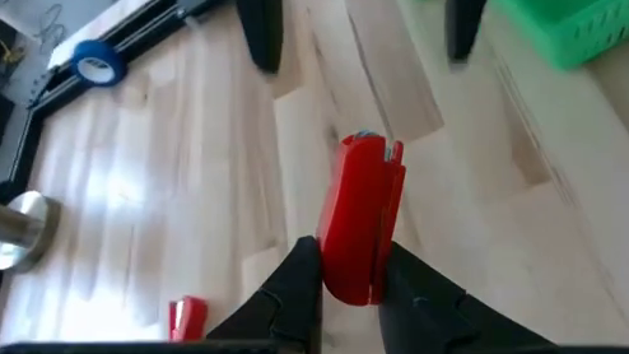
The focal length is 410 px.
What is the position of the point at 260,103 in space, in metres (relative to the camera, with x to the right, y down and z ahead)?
(-0.052, -0.070, 0.400)

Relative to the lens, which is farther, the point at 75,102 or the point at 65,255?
the point at 75,102

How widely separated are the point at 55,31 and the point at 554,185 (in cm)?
410.3

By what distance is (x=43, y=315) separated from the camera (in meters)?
0.422

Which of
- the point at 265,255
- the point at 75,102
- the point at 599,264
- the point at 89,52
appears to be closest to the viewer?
the point at 599,264

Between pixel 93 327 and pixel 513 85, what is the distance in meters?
0.406

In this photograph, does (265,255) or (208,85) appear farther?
(208,85)

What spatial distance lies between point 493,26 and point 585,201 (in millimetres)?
148

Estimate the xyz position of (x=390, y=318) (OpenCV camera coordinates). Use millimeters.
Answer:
(18, 33, 95)

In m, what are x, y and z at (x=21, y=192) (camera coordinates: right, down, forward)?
(-0.408, 0.022, 0.563)

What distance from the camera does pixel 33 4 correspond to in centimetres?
390.0

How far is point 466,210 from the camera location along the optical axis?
0.831 feet

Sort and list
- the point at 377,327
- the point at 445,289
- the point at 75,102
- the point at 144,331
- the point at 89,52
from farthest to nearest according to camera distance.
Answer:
the point at 75,102, the point at 89,52, the point at 144,331, the point at 377,327, the point at 445,289

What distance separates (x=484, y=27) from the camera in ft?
1.009

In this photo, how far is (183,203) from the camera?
390 mm

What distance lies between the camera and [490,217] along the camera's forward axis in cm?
24.4

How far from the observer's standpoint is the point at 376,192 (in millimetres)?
91

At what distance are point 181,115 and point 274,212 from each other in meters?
0.199

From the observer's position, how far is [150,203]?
41.6 cm

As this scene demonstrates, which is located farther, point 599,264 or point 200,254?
point 200,254

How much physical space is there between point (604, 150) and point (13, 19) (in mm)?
5081

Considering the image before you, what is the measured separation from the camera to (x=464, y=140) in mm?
276

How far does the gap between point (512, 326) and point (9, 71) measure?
4604 mm
